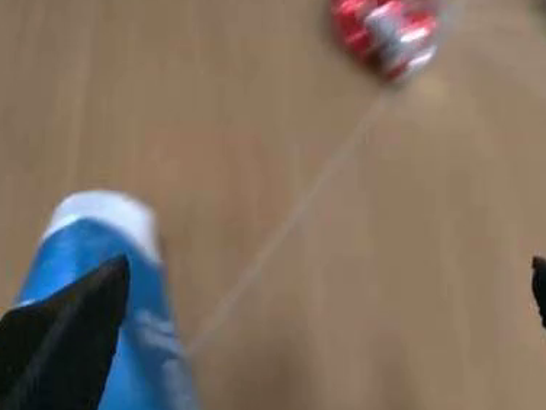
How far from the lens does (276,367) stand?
27.4 centimetres

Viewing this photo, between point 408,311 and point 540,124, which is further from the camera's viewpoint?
point 540,124

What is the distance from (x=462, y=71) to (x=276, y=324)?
23.4cm

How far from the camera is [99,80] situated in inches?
14.29

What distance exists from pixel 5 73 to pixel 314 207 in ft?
0.795

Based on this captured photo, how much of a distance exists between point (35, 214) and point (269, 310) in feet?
0.524

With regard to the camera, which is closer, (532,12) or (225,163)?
(225,163)

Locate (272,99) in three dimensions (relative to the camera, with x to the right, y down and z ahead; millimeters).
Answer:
(-1, -59, 367)

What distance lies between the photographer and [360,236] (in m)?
0.319

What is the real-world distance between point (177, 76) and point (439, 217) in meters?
0.209

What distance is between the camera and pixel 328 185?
335 mm

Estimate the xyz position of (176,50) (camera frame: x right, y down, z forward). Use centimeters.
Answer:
(-7.6, -9.0, 38.2)

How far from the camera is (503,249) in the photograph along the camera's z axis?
0.322 meters

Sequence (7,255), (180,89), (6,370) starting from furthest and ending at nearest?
(180,89), (7,255), (6,370)

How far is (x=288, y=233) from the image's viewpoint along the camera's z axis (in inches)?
12.41

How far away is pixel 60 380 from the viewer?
0.083 meters

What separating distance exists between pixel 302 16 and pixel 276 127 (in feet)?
0.317

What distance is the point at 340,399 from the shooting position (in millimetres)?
268

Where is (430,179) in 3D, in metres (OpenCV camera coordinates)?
(0.114, -0.013, 0.344)

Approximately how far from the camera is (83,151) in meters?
0.333

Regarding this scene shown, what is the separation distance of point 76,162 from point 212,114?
99 millimetres

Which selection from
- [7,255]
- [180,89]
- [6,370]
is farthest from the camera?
[180,89]
